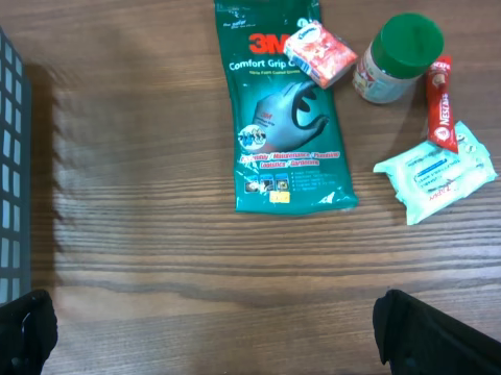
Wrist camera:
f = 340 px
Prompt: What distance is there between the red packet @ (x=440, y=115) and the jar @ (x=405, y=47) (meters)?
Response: 0.093 m

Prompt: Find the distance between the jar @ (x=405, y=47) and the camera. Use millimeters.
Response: 346 mm

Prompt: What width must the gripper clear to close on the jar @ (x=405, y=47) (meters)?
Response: 0.062 m

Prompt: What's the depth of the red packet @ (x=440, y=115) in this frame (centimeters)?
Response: 38.2 cm

